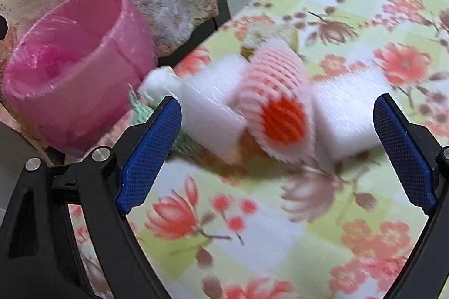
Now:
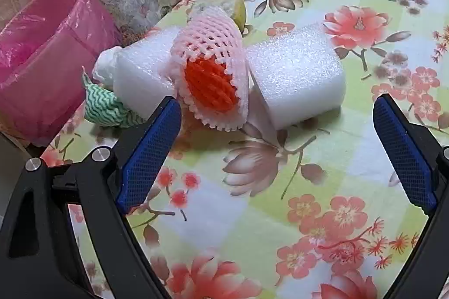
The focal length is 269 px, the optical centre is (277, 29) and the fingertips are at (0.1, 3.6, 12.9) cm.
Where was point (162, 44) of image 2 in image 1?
[227, 75]
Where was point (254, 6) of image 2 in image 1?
[305, 35]
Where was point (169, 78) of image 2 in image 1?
[240, 111]
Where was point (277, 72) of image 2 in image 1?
[338, 108]
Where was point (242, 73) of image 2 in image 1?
[311, 110]
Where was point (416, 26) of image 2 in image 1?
out of view
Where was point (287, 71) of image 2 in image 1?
[346, 107]
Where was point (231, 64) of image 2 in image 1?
[305, 102]
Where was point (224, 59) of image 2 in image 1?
[301, 98]
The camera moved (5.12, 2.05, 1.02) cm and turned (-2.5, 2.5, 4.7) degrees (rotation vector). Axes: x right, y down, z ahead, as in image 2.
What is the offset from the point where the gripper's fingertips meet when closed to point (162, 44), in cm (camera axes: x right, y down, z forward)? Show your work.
In image 1: (227, 75)
Lens distortion: too large to triangulate
Depth ≈ 22.1 cm
Right of the camera ≈ -10.2 cm
Down from the camera ≈ 1.3 cm
Offset = (right, down, depth) − fingertips = (-10.2, 1.3, 22.1) − (0.1, 3.6, 12.9) = (-10.3, -2.3, 9.2) cm
Between the fingers? no
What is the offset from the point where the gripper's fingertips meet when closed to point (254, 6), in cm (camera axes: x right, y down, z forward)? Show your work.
In image 1: (305, 35)
Lens distortion: small
Corrected for the turn = (305, 35) rotated by (2.5, -2.5, -4.7) degrees = (293, 21)
Parallax in x = 293 − 254 = 39 px
Pixels from centre = 293 − 277 = 16 px
Depth = (focal length × move right − pixels from centre × move ahead) ÷ parallax = (269 × 5.12 − 16 × 1.02) ÷ 39 = (1377.28 − 16.32) ÷ 39 = 1360.96 ÷ 39 = 34.9 cm
Right of the camera = (x − centre x) × depth ÷ focal length = (254 − 277) × 34.9 ÷ 269 = -3.0 cm
Down from the camera = (y − centre y) × depth ÷ focal length = (6 − 29) × 34.9 ÷ 269 = -3.0 cm
Offset = (right, down, depth) − fingertips = (-3.0, -3.0, 34.9) − (0.1, 3.6, 12.9) = (-3.1, -6.6, 22.0) cm
Between the fingers? no
